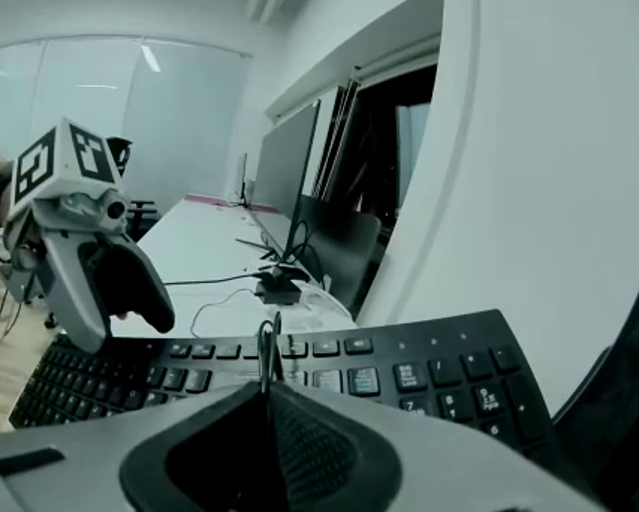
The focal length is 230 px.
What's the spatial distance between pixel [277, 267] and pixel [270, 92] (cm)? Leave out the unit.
242.6

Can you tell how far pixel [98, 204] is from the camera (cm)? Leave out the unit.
13.4

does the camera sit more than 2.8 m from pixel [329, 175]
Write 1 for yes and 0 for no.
0

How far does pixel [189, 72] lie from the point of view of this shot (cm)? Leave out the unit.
169.8

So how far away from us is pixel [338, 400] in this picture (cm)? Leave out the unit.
8.4

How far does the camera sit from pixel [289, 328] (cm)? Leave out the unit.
45.2

